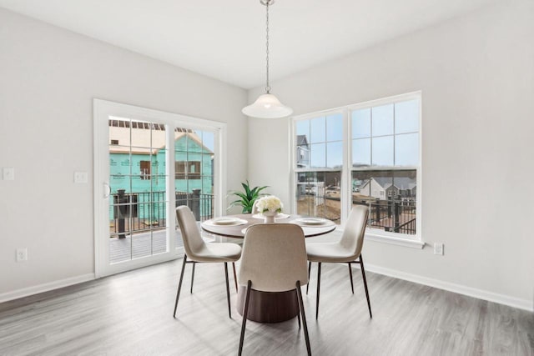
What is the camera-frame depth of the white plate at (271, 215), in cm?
276.0
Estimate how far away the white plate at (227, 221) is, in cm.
242.2
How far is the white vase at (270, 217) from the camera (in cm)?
233.8
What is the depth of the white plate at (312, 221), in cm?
248.2
